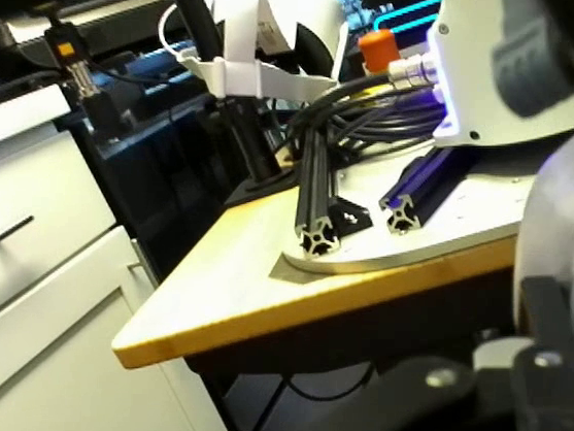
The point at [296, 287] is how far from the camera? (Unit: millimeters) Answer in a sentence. The distance from the camera to the point at [296, 287] is 539 millimeters.
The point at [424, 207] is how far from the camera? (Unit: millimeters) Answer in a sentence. The distance from the camera to the point at [424, 207] is 522 millimeters.
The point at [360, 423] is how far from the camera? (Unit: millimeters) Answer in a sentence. The distance from the camera to the point at [360, 423] is 110 millimeters.
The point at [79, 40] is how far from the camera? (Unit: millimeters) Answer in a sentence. The distance from the camera to the point at [79, 40] is 666 millimeters.
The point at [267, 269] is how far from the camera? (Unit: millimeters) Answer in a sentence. The distance from the camera to the point at [267, 269] is 598 millimeters.
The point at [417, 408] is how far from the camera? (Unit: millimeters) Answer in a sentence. The distance from the camera to the point at [417, 408] is 116 millimeters.
